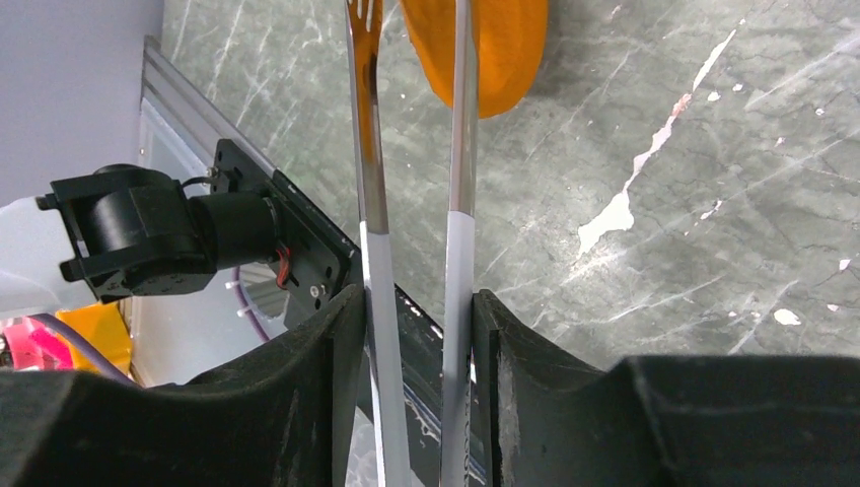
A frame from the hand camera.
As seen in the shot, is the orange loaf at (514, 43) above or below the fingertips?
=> above
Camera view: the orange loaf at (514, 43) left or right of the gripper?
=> right
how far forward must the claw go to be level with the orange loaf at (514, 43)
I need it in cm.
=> 11.0 cm
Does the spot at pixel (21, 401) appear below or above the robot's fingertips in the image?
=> below
